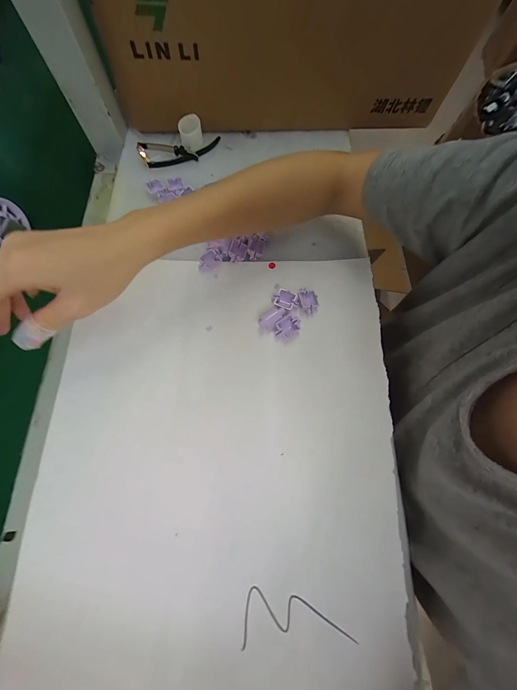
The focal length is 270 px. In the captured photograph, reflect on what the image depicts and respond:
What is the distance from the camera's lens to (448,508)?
203 millimetres

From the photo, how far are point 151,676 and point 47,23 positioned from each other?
0.546 meters

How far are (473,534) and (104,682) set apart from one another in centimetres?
27.9

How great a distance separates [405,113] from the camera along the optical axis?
0.361m

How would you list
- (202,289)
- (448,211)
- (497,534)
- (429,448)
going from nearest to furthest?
1. (497,534)
2. (448,211)
3. (429,448)
4. (202,289)

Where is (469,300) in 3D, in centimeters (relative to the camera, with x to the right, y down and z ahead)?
(16.9, -3.5, 21.9)

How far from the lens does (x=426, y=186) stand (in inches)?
8.09

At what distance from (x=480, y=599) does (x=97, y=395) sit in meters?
0.339

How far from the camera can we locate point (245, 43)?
249mm

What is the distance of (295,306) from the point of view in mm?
289

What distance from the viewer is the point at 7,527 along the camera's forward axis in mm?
231

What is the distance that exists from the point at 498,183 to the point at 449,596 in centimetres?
28.7

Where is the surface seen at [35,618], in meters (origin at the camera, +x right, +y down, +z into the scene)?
(-0.165, 0.202, 0.203)

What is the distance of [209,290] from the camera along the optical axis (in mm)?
298

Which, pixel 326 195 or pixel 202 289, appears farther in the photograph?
pixel 202 289

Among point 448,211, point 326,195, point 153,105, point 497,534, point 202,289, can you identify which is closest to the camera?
point 497,534

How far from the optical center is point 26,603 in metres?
0.204

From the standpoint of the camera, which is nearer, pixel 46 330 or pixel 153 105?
pixel 46 330

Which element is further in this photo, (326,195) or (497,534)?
(326,195)

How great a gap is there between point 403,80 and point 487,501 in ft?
1.381

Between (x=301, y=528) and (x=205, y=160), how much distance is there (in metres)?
0.455

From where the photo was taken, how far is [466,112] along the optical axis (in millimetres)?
721

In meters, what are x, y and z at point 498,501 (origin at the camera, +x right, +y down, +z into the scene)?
(0.147, 0.096, 0.168)
